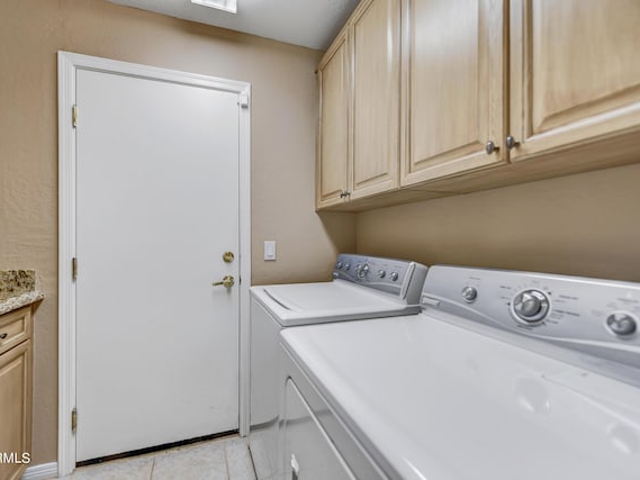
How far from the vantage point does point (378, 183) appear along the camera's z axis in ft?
4.50

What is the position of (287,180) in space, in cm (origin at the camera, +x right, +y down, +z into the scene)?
(-22, -40, 203)

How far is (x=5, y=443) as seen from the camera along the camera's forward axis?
1267 mm

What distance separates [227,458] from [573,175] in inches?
80.7

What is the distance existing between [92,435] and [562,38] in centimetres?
251

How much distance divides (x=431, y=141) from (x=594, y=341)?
2.33 feet

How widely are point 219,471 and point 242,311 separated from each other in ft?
2.72

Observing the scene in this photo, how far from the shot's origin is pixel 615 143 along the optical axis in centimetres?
68

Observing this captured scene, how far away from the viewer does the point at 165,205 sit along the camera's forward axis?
68.5 inches

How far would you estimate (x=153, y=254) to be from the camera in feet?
5.65

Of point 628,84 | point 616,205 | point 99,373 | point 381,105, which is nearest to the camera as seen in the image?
point 628,84

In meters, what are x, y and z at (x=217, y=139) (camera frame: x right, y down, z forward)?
(-0.63, -0.62, 1.85)

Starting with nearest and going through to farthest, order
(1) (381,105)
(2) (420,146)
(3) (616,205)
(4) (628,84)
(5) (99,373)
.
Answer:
(4) (628,84)
(3) (616,205)
(2) (420,146)
(1) (381,105)
(5) (99,373)

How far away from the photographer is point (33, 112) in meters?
1.51

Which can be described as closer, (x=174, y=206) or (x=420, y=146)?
(x=420, y=146)

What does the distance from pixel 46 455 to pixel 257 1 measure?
264 cm

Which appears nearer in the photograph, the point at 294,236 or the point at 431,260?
the point at 431,260

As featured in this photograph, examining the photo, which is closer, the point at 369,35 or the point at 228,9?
the point at 369,35

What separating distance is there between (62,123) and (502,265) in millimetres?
2180

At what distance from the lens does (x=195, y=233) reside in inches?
71.0

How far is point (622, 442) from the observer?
494 mm

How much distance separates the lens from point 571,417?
556 mm

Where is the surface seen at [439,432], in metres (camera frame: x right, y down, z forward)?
(0.19, 0.31, 0.50)
